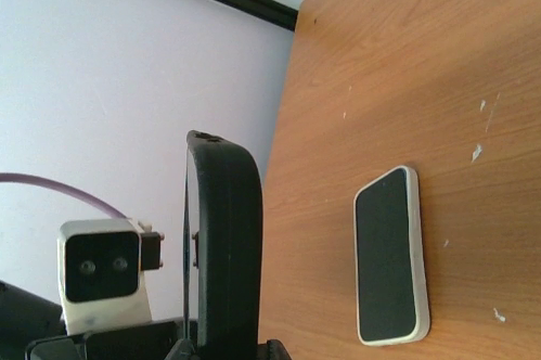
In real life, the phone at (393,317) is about 14.9 cm long.
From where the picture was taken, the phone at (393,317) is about 33.7 cm away.
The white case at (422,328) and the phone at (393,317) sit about 2.8 cm from each other.
